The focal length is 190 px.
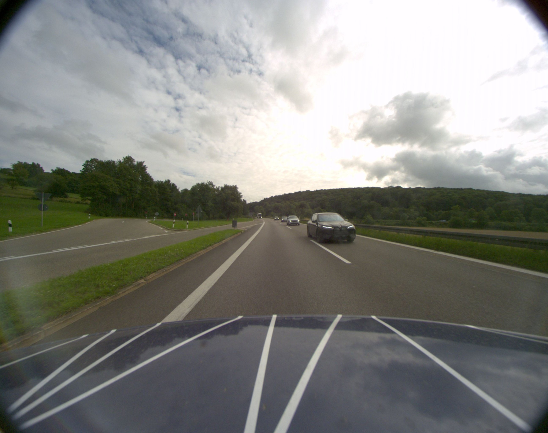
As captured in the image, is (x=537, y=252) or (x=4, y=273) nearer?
(x=537, y=252)

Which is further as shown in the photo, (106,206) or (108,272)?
(106,206)

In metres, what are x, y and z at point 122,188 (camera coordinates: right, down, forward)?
(-39.99, -7.98, 50.37)

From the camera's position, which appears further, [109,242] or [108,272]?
[109,242]

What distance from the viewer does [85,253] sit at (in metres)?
9.01

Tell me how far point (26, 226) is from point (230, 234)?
2116cm

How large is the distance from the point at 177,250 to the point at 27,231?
1638 centimetres

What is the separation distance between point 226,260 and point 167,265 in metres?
2.08

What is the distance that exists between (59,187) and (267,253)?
113 meters

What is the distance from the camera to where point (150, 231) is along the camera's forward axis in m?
20.0

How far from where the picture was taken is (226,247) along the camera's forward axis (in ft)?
34.7

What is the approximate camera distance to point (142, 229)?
22.4 metres

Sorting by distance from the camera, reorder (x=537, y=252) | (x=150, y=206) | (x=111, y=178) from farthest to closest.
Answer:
(x=150, y=206) > (x=111, y=178) > (x=537, y=252)

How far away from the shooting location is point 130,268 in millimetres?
5543

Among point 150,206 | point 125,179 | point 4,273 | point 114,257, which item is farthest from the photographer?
point 150,206

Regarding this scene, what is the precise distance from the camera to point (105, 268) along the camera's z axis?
652cm

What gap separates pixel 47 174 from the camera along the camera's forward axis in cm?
7450

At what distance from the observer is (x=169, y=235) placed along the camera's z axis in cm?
1708

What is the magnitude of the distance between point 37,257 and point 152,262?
6349 millimetres

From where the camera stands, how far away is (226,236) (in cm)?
1411

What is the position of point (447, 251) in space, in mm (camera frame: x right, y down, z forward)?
(6501, 1222, 7240)

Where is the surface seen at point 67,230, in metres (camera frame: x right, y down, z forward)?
(-20.02, 1.13, 18.57)

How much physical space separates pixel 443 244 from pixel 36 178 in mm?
121210
